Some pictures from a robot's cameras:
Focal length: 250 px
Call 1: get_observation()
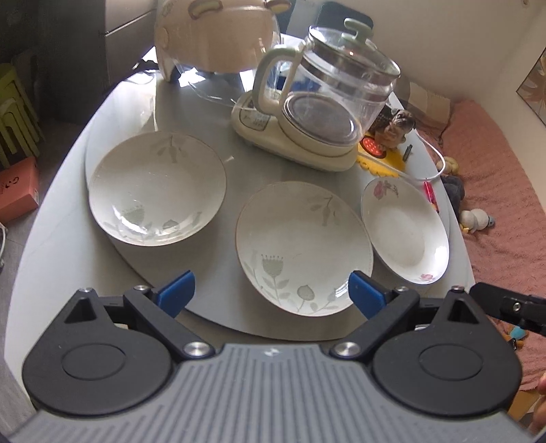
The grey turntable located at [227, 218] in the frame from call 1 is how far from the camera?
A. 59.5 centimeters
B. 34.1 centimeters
B. 34.1 centimeters
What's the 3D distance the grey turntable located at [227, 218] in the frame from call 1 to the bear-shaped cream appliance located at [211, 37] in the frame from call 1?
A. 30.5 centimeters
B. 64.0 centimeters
A. 30.5 centimeters
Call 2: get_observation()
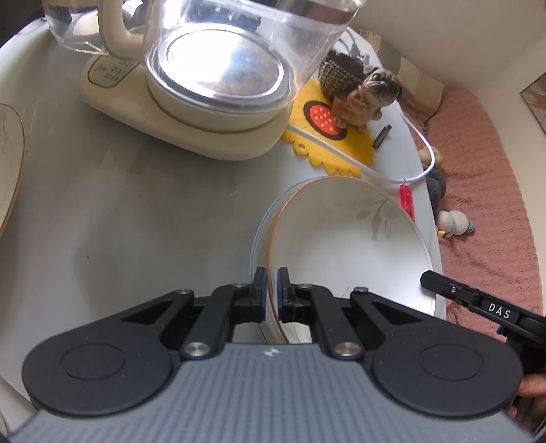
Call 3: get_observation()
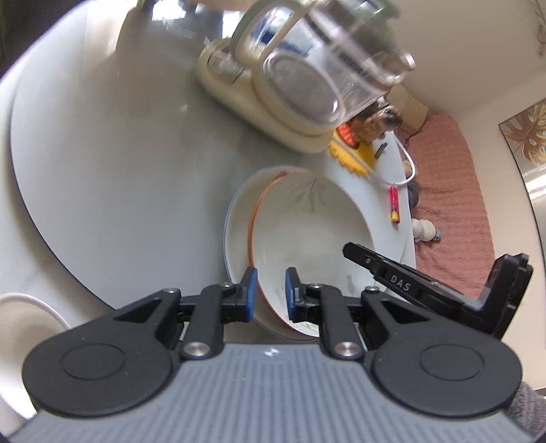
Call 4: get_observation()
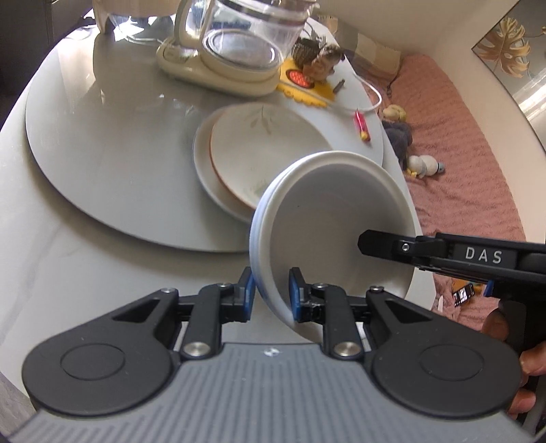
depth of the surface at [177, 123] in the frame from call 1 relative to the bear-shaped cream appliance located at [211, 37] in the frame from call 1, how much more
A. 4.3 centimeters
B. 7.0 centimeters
B. 7.0 centimeters
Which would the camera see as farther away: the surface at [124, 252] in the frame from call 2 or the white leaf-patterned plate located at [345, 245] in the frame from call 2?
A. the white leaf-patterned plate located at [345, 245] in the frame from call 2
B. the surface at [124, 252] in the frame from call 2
A. the white leaf-patterned plate located at [345, 245] in the frame from call 2
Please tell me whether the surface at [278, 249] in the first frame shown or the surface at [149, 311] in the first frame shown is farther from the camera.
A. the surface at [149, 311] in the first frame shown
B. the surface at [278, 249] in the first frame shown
B. the surface at [278, 249] in the first frame shown
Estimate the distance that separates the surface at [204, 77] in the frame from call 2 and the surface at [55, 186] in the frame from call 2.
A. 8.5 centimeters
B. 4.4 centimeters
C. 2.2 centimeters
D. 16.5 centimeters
D. 16.5 centimeters
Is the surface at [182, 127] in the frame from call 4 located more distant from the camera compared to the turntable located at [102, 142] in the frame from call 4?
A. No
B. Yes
B. Yes
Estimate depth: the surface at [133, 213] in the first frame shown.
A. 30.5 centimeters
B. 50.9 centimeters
A. 30.5 centimeters
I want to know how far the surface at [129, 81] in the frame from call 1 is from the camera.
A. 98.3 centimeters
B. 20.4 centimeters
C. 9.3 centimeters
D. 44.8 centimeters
D. 44.8 centimeters
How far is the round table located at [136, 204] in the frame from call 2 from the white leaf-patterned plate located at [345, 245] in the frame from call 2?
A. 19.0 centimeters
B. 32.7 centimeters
A. 19.0 centimeters
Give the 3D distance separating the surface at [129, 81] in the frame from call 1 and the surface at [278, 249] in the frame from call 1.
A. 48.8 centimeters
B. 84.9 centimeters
A. 48.8 centimeters
